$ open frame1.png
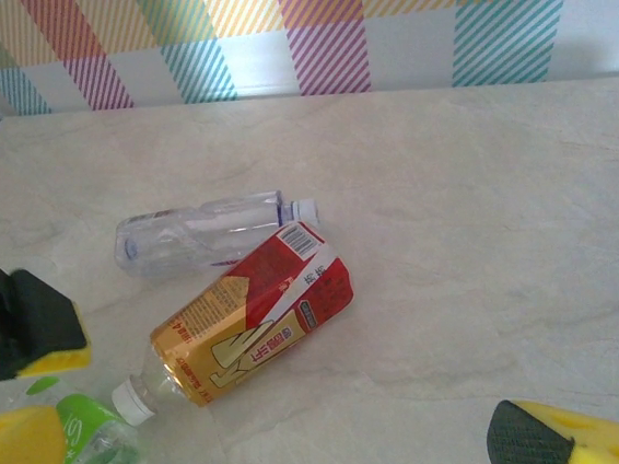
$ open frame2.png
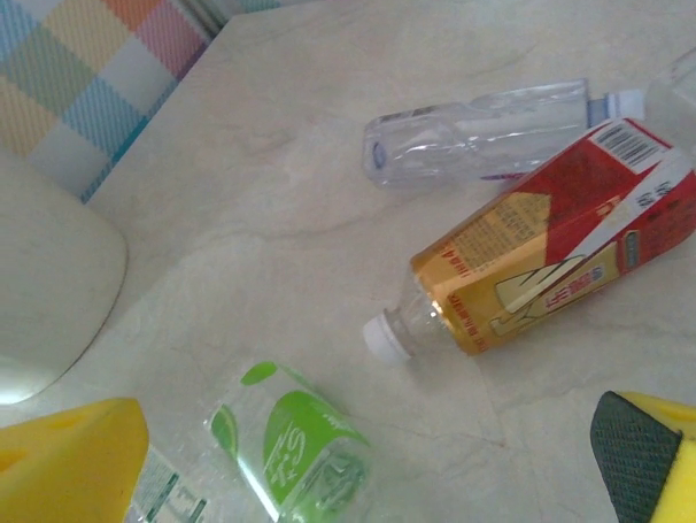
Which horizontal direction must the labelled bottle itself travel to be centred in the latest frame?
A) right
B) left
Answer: B)
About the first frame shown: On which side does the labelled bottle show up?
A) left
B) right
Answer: A)
